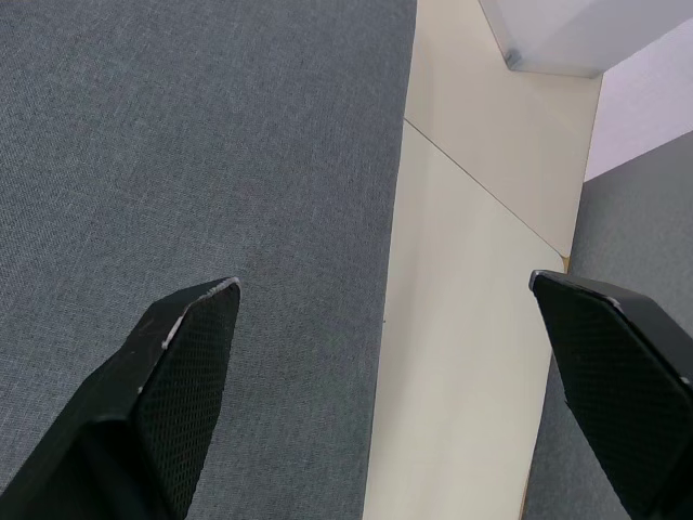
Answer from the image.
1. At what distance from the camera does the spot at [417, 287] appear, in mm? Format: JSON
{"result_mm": 299}
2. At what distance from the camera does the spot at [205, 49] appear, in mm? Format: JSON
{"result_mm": 206}
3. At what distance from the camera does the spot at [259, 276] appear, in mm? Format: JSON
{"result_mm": 191}
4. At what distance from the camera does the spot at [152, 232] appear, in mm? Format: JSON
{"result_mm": 171}
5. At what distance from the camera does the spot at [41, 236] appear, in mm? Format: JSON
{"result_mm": 153}
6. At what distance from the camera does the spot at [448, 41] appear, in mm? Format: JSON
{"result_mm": 409}
